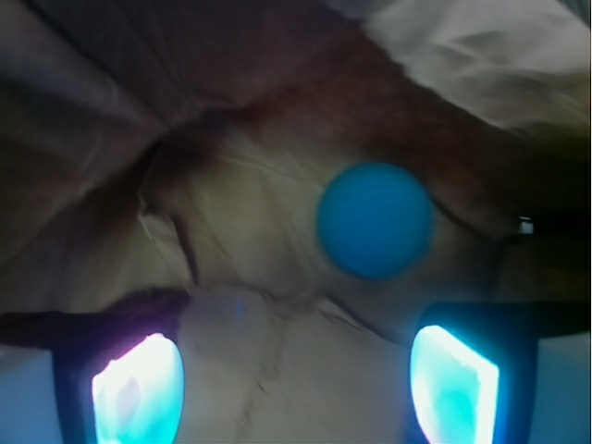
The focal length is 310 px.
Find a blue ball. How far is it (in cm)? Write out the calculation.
Position in the image: (375, 220)
Endpoints: (316, 221), (432, 221)
Apparent size = 432 - 316 = 116 px
Physical size ≈ 4.0 cm
Depth = focal length * physical size / apparent size = 310 * 4.0 / 116 = 10.7 cm
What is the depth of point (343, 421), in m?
0.115
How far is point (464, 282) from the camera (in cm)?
12.6
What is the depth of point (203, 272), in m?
0.118
